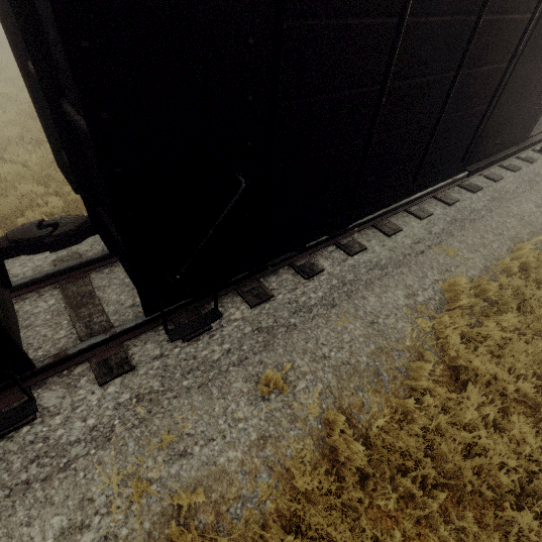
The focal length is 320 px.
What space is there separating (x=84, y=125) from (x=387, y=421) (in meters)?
4.44

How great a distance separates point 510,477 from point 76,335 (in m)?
5.37

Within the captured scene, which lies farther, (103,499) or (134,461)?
(134,461)

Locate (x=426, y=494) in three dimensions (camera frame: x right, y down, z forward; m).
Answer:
(1.72, 2.48, 3.68)

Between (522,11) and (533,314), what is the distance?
13.5ft

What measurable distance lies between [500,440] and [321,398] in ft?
6.16

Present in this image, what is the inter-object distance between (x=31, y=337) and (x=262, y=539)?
11.6 feet

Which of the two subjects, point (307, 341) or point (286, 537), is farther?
point (307, 341)

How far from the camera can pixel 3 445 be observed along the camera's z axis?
10.2ft

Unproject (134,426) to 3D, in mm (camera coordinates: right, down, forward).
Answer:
(-1479, 1683, 3473)

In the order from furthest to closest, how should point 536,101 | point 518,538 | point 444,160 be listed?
point 536,101
point 444,160
point 518,538

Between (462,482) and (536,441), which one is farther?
(536,441)

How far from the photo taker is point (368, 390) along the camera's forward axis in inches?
165

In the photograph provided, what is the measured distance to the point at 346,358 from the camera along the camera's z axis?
430 cm

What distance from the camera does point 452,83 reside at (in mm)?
3780

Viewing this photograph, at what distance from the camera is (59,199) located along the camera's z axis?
662 cm

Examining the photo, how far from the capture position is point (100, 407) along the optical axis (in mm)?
3462

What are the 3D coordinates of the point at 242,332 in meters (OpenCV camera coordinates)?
(-0.38, 0.82, 4.32)

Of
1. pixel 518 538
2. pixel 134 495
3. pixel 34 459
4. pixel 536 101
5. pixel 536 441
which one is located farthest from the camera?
pixel 536 101

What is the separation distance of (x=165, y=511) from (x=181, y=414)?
87 centimetres

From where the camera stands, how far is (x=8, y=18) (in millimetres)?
2922

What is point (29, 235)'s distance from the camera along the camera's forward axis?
133 inches

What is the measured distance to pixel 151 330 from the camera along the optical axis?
4.21 meters
